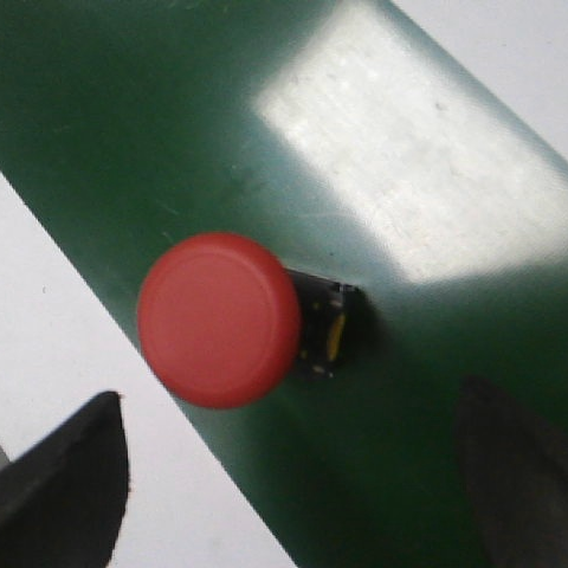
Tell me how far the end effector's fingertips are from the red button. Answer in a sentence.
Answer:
Measured at the fingertips, my distance to the red button is 3.0 centimeters.
